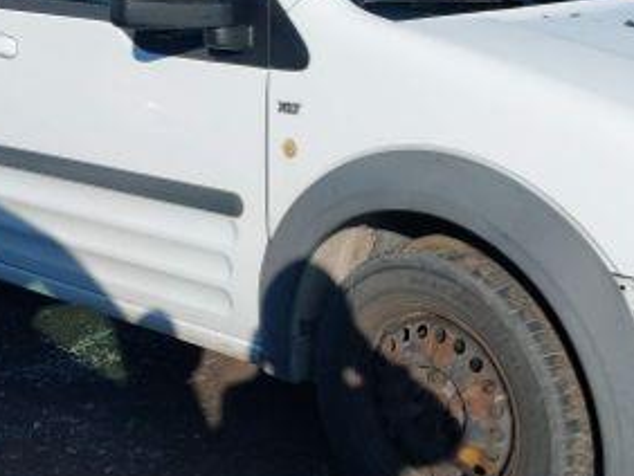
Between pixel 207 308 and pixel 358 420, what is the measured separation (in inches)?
23.0

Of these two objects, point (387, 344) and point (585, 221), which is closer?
point (585, 221)

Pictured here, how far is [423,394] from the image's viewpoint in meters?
3.32

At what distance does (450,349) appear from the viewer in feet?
10.6

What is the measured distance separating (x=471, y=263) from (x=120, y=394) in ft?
6.09

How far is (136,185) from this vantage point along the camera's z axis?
372 cm

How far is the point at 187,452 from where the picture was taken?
13.4ft

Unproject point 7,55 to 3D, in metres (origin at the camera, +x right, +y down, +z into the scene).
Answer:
(-0.98, -0.58, 4.00)

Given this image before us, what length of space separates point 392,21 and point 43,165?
1.37 meters

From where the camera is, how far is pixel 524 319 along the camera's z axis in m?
3.02

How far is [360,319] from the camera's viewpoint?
334 cm

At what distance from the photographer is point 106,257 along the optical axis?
3939mm

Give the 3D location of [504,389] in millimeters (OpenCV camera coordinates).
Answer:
(465, 374, 3134)

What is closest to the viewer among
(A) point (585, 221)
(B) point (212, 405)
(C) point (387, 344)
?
(A) point (585, 221)

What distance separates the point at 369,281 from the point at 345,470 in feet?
2.00

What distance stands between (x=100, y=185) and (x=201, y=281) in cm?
45

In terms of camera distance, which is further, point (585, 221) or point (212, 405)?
point (212, 405)

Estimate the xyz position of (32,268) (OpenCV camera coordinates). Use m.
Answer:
(-0.95, 0.10, 4.25)

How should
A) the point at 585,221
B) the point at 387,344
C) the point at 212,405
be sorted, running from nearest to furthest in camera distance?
1. the point at 585,221
2. the point at 387,344
3. the point at 212,405

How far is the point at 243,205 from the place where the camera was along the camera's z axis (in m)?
3.49

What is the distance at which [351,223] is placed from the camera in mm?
3325

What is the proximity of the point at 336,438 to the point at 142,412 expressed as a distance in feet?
3.51
